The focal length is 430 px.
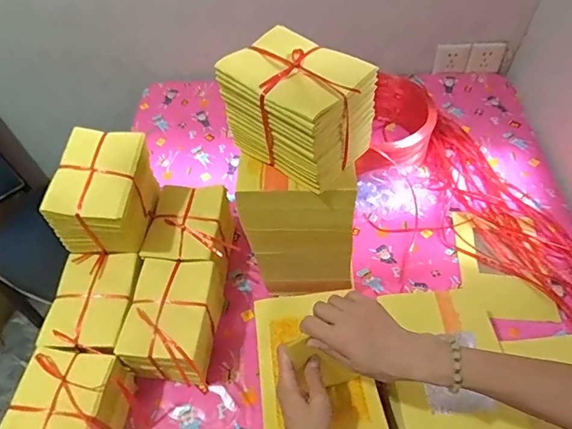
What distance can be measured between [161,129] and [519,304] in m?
0.868

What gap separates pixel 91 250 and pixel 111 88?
1.962ft

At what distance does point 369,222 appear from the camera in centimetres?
87.3

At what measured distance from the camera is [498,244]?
2.695ft

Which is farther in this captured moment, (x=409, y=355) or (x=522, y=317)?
(x=522, y=317)

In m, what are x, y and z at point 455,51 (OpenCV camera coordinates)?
(0.415, -0.399, 1.059)

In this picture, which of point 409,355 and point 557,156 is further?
point 557,156

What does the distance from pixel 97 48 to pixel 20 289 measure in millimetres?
724

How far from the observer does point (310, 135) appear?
47.3 cm

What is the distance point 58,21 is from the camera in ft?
3.351

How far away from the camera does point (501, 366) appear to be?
449 mm

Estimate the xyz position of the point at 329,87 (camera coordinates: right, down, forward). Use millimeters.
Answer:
(48, -140, 475)

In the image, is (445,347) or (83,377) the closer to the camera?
(445,347)

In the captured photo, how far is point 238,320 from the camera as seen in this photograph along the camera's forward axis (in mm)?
775

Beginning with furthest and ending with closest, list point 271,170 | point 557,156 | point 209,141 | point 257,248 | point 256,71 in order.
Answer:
1. point 557,156
2. point 209,141
3. point 257,248
4. point 271,170
5. point 256,71

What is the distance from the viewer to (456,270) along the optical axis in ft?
2.633

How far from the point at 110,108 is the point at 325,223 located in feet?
2.684

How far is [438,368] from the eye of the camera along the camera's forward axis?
44.4 cm

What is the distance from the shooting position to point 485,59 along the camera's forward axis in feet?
3.472

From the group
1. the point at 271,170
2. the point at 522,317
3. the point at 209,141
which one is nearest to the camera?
the point at 271,170

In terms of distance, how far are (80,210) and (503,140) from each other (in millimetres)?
862

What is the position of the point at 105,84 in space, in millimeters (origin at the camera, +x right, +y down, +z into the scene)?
(-475, -342, 1134)

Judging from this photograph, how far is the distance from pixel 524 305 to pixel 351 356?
1.451 ft
